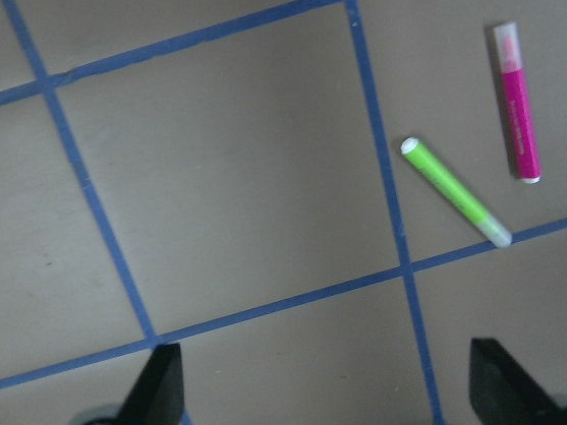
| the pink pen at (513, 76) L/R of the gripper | Right |
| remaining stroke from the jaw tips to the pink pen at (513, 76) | 7.9 inches |
